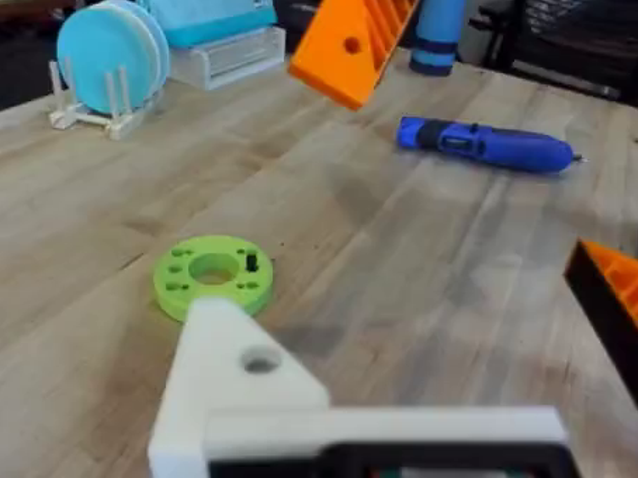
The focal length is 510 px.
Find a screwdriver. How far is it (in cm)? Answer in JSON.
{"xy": [520, 149], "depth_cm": 59.0}
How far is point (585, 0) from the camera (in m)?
1.529
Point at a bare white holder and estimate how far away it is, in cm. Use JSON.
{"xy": [70, 111], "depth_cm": 59.2}
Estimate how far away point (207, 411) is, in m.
0.122
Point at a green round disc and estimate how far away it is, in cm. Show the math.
Location: (214, 266)
Opposite edges: (153, 282), (272, 271)
Span in pixels = √((272 - 153)² + (282 - 271)²) = 120 px
Physical span ≈ 8.8 cm
Distance from the camera = focal length · physical span / span in pixels = 510 · 8.8 / 120 = 37.4 cm
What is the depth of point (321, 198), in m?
0.523
